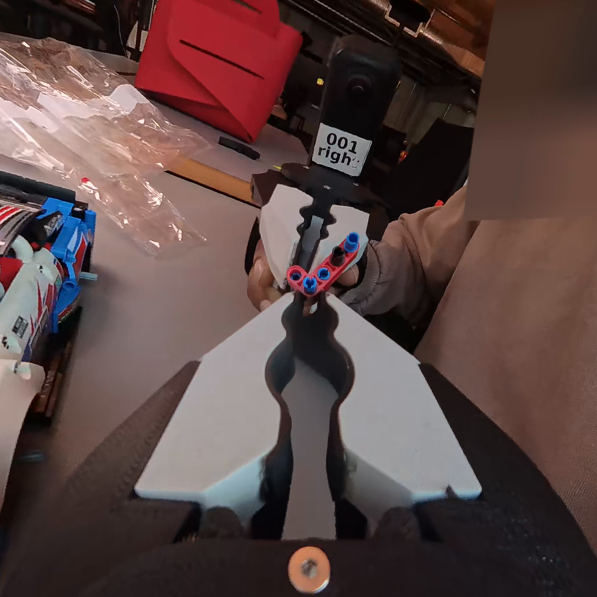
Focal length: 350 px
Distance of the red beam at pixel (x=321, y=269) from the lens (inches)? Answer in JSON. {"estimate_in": 5.4}
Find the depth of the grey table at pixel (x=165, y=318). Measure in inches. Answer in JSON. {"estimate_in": 11.2}
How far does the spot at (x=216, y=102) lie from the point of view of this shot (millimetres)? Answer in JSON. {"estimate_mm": 869}
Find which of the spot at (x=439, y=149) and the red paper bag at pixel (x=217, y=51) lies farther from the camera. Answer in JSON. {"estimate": "spot at (x=439, y=149)"}
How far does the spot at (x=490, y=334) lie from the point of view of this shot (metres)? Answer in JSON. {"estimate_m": 0.266}
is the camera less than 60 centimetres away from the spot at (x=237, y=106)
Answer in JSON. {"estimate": false}
